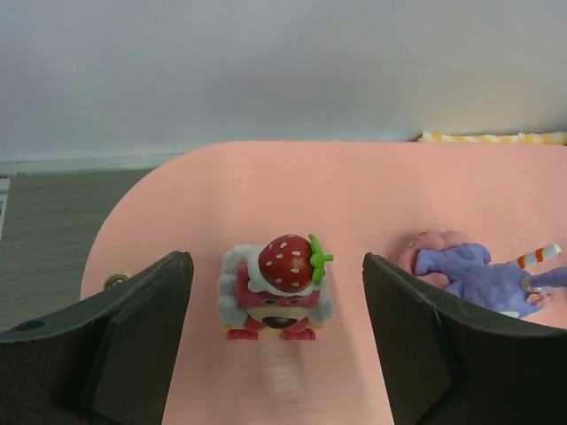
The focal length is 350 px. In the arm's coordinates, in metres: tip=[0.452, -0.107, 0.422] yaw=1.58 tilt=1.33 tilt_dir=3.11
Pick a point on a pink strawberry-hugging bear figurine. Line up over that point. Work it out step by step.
Pink strawberry-hugging bear figurine: at (272, 285)
Spot straight below the gripper: (276, 257)
Gap right in the image ≈ -0.003 m
Gap up in the image ≈ -0.017 m
Image right, in the arm's axes = (cos(yaw), sin(yaw)) = (cos(1.58), sin(1.58)) = (-0.009, 1.000)
Image up, in the arm's axes = (-sin(yaw), cos(yaw)) = (-1.000, -0.009)
Move = gap right × image right + gap up × image up = -0.003 × (-0.009, 1.000) + (-0.017) × (-1.000, -0.009) = (0.017, -0.003) m
Goal = tip + move = (0.452, -0.107) + (0.017, -0.003) = (0.469, -0.110) m
Length of the move = √(0.017² + (-0.003)²) = 0.017 m
Lined up already (within 0.02 m)? 0.017 < 0.02, so yes
